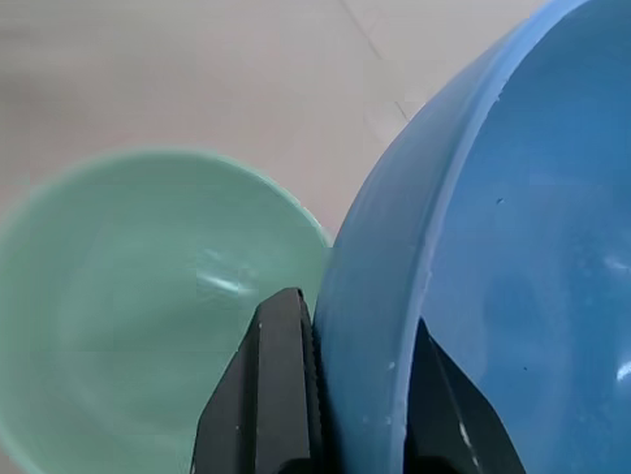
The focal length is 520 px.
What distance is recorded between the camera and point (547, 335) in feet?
0.501

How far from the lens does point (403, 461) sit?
0.059m

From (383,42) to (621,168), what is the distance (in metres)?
0.318

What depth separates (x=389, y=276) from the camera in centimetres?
6.2

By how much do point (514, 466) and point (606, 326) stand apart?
0.115m

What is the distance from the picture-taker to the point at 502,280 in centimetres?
14.2

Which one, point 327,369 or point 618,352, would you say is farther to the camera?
point 618,352

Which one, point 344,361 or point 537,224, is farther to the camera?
point 537,224

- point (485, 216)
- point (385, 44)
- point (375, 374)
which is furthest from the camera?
point (385, 44)

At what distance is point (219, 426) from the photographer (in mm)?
62

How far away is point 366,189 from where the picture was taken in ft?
0.260

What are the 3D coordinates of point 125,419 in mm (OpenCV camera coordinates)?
(-67, 64, 173)

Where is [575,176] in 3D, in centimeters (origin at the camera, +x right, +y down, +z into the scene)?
(6.8, -1.6, 14.1)

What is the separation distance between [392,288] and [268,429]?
0.022 meters

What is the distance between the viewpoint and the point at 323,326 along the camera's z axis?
7.6cm

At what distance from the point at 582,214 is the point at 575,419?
6.1cm

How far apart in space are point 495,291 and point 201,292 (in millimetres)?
112

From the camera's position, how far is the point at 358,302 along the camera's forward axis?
67 millimetres

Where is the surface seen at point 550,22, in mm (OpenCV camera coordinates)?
(29, -27, 66)

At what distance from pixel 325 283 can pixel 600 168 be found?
0.098m

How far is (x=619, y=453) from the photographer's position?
6.13 inches

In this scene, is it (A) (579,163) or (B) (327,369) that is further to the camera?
(A) (579,163)

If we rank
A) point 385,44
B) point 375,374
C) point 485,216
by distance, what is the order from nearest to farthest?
point 375,374 → point 485,216 → point 385,44
